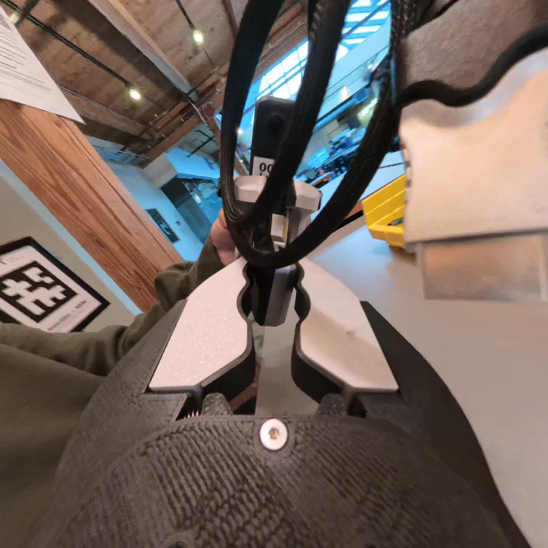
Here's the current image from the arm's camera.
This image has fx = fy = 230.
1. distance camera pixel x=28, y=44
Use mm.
around 2393 mm
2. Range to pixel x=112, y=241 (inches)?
around 29.6 in
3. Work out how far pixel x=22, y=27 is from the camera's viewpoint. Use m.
around 2.242 m
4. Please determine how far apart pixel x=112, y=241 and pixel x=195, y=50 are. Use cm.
around 467.9 cm
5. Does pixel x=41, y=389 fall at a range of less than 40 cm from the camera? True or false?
true
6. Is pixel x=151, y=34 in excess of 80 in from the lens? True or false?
true
